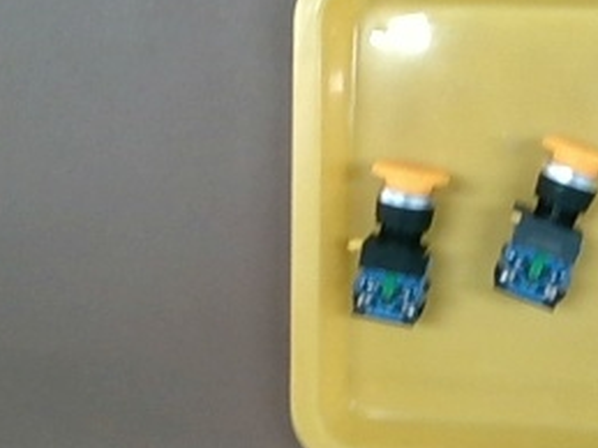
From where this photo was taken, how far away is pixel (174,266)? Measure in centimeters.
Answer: It's 49.8 cm away.
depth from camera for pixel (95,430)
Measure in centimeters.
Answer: 51.8 cm.
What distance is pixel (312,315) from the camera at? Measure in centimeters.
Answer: 46.1 cm.
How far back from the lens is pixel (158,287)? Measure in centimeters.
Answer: About 50.1 cm from the camera.
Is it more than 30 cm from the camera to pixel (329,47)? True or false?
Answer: True
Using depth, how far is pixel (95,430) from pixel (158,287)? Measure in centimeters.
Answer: Roughly 9.2 cm in a straight line.
